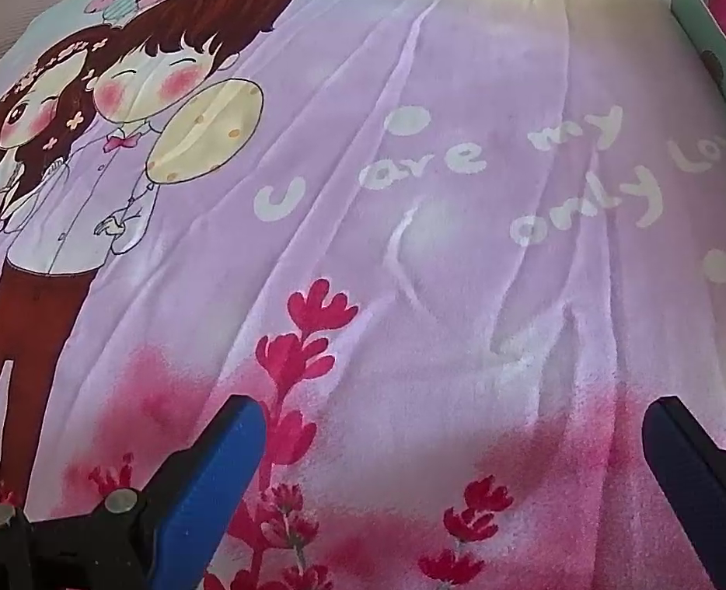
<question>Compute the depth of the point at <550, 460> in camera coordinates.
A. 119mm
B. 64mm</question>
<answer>A</answer>
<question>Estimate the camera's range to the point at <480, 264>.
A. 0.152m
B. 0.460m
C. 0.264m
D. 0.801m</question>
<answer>A</answer>
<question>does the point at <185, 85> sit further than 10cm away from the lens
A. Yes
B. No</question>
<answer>A</answer>
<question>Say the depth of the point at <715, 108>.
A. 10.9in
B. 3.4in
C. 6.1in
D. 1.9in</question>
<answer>C</answer>
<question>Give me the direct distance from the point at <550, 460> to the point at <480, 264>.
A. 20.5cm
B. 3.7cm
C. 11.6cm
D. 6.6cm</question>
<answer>D</answer>
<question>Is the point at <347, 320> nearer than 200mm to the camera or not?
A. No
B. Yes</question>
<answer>B</answer>
